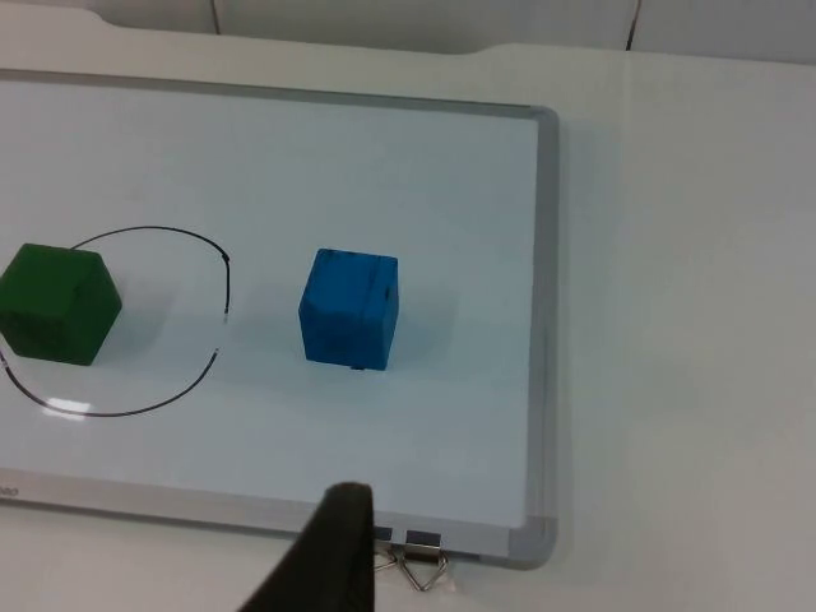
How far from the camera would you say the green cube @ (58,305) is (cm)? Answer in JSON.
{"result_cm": 43.5}
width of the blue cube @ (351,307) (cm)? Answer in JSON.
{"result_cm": 5.9}
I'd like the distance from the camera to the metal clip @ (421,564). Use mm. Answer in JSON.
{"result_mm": 395}
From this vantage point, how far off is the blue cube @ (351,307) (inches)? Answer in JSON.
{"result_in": 17.0}
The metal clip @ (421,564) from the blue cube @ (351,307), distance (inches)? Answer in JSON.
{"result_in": 5.6}
